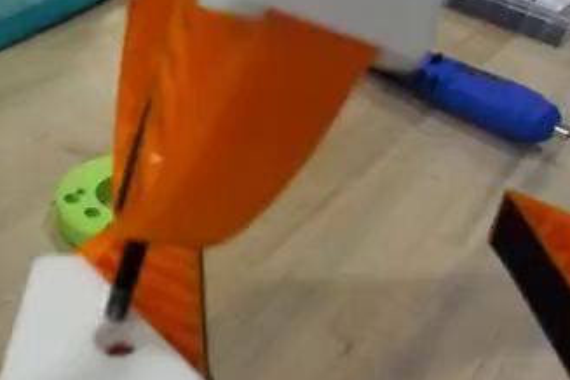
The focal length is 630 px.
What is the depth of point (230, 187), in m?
0.102
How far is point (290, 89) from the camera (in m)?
0.089
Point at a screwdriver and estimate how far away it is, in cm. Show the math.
Location: (480, 98)
Edges: (468, 120), (490, 73)
Apparent span = sqrt((490 - 468)**2 + (120 - 73)**2) = 52 px
Real span ~ 4.5 cm
Depth = focal length * real span / apparent span = 630 * 4.5 / 52 = 54.5 cm
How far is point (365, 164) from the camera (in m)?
0.507
